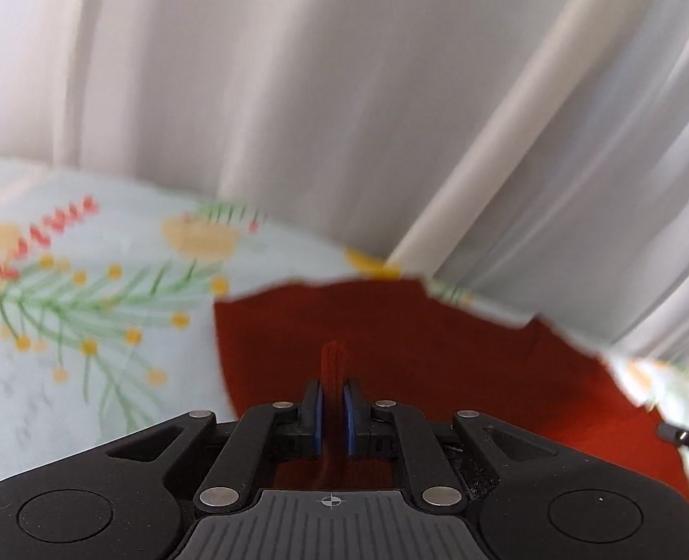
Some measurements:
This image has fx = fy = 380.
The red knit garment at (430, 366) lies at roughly 26.2 cm from the camera.
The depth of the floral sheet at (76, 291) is 21.1 cm.
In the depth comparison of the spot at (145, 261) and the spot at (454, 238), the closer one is the spot at (145, 261).
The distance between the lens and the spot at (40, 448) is 13.4 cm.
